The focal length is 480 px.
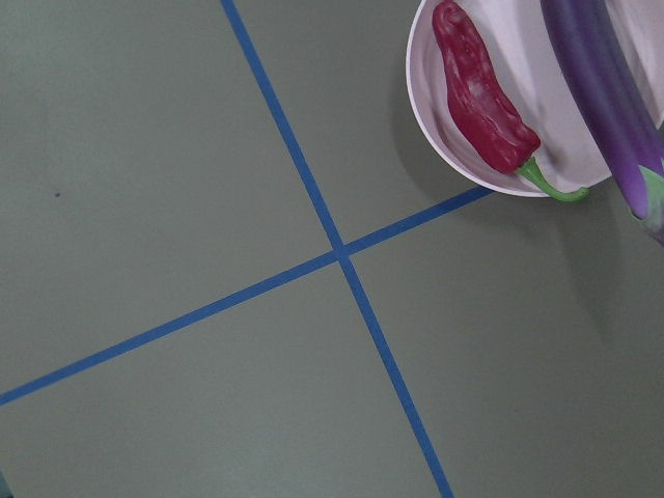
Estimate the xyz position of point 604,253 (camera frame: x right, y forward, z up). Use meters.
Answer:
(0.224, 0.395, -0.002)

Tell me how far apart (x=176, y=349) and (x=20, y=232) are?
18.5 cm

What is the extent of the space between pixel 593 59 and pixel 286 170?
24.6 centimetres

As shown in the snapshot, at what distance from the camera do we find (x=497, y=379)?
41.5 centimetres

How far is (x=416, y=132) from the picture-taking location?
403 mm

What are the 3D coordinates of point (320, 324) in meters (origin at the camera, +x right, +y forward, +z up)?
(-0.011, 0.429, -0.065)

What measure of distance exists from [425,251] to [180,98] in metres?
0.25

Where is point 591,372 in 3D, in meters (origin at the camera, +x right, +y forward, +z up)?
(0.219, 0.406, -0.103)

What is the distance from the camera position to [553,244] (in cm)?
39.9

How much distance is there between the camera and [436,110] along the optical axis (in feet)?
1.27

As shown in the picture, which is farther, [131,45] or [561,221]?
[131,45]

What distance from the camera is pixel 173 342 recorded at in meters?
0.45

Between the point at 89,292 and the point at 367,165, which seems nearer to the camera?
the point at 367,165

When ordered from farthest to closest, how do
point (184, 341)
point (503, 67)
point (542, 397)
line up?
point (184, 341) → point (542, 397) → point (503, 67)

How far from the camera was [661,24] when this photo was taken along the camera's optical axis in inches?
13.54

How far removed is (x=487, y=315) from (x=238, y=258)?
223 mm

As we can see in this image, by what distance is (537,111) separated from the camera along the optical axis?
0.38 meters

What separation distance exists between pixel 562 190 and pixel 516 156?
5.1cm

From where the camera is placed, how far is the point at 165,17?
41.7cm

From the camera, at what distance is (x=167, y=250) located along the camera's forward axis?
438mm

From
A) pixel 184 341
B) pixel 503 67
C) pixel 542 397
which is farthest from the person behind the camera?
pixel 184 341

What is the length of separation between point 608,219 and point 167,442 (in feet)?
1.44

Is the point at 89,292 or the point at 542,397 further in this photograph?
the point at 89,292
